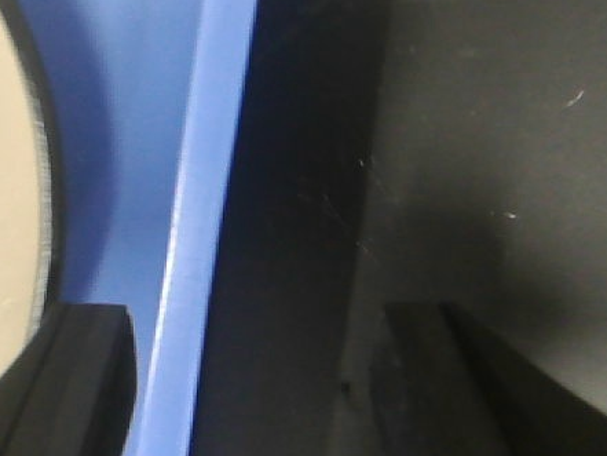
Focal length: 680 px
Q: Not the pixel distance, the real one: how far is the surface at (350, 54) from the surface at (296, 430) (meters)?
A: 0.103 meters.
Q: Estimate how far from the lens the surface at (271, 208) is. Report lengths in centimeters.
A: 19.7 centimeters.
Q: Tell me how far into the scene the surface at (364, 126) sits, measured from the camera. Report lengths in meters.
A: 0.184 meters.
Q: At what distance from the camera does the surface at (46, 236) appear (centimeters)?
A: 15.4 centimeters.
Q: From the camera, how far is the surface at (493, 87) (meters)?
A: 0.174 meters.
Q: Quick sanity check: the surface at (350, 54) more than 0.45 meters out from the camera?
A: No.
